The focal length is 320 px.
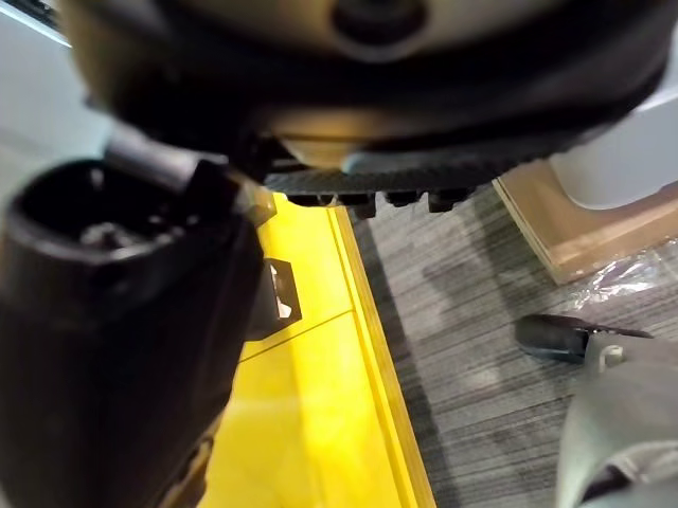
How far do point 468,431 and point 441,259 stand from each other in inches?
13.13

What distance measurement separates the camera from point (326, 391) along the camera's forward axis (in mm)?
520

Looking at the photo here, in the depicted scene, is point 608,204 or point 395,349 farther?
point 395,349

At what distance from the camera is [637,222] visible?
36.8 cm

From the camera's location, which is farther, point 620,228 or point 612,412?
point 620,228

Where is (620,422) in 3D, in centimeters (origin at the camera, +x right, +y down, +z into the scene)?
(15.8, 9.3, 18.3)

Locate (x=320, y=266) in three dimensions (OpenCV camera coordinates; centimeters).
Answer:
(-4.4, 0.9, 56.8)

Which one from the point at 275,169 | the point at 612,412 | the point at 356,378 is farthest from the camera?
the point at 356,378

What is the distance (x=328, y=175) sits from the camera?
0.07 metres

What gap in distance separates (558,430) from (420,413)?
23.9cm

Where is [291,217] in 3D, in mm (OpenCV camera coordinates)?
(-104, -85, 625)

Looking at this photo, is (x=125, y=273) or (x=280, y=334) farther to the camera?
(x=280, y=334)

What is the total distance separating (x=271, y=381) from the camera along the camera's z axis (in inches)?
22.71

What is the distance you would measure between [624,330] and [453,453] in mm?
364

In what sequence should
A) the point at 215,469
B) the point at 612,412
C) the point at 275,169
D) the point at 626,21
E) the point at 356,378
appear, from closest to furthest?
1. the point at 626,21
2. the point at 275,169
3. the point at 612,412
4. the point at 356,378
5. the point at 215,469

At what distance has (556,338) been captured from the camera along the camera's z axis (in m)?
0.51

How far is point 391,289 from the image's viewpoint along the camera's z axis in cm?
73.8

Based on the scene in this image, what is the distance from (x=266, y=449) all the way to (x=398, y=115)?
2.074ft

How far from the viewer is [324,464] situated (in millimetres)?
502

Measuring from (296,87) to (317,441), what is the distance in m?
0.56

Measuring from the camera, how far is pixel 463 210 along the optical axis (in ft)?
2.23

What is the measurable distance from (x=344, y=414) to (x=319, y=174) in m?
0.50

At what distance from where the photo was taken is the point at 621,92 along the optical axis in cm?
4.9
